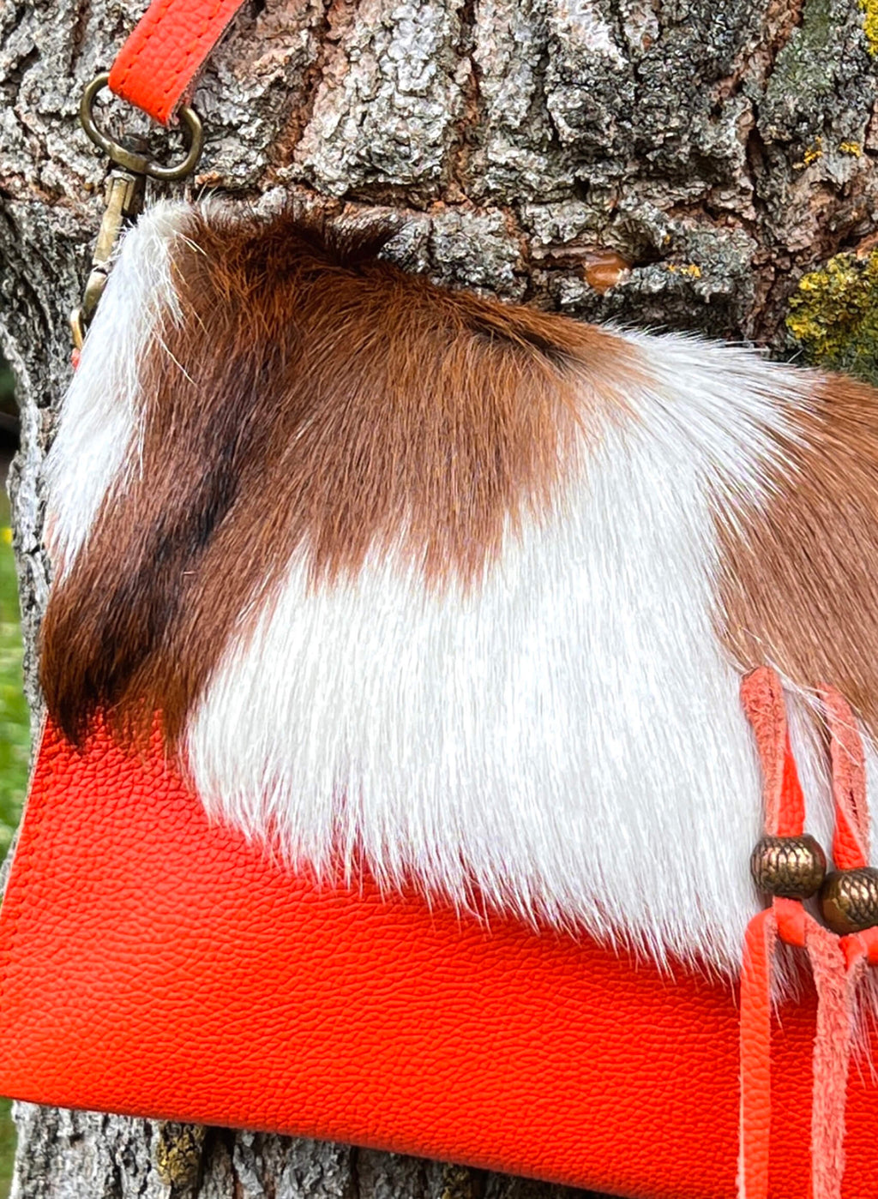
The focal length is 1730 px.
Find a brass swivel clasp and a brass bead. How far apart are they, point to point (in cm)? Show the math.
Brass swivel clasp: at (123, 192), depth: about 27.9 cm
Brass bead: at (788, 866), depth: about 24.8 cm
Offset across the image: about 14.5 cm
Depth offset = 27.9 - 24.8 = 3.1 cm
Total distance = sqrt(offset across the image^2 + depth offset^2) = sqrt(14.5^2 + 3.1^2) = 14.8 cm
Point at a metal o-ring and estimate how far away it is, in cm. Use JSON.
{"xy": [131, 155], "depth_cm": 27.9}
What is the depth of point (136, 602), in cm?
26.3
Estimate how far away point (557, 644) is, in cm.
25.3
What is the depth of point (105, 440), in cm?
26.5
